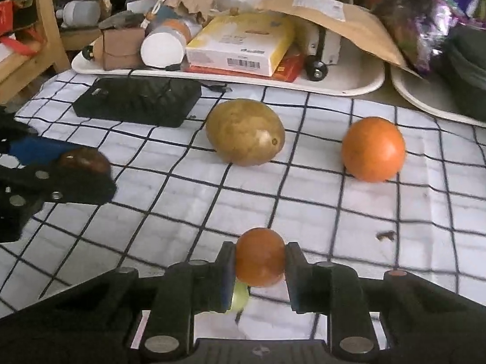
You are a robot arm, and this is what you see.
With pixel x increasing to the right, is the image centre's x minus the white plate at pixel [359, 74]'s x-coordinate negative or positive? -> negative
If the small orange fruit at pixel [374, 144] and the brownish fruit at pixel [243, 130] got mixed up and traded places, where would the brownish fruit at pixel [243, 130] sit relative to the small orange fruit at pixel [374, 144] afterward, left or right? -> right
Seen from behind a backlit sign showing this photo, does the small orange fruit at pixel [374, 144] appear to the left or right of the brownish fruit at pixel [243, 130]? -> left
